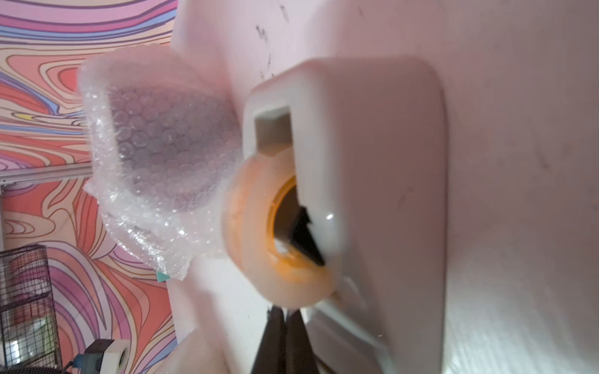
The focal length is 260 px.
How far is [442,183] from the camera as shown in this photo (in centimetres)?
8.9

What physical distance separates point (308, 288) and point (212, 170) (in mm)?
122

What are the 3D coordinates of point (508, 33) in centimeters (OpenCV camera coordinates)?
(5.7, -3.9, 6.9)

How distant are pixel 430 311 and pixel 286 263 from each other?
0.056m

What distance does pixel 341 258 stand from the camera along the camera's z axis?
8.0cm

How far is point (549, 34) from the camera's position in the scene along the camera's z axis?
0.064 meters

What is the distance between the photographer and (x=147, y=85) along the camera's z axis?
178 millimetres

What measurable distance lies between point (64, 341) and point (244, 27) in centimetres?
93.7

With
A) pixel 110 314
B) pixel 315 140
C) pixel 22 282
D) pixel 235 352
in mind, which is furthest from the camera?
pixel 110 314

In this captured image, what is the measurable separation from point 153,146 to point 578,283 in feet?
0.678

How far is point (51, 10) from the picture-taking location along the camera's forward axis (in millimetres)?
306

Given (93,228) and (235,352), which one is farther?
(93,228)

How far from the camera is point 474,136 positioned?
0.081 meters

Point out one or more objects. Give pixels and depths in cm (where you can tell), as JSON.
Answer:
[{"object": "wrapped lavender-grey mug", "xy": [164, 149], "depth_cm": 17.4}, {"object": "grey tape dispenser", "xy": [369, 179]}, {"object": "tape roll", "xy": [251, 234], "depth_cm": 8.3}]

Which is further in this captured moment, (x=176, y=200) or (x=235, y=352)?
(x=235, y=352)

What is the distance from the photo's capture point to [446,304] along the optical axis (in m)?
0.100

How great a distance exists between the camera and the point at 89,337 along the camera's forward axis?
72.5 cm

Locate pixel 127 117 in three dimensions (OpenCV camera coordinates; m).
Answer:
(-0.117, -0.044, 0.166)
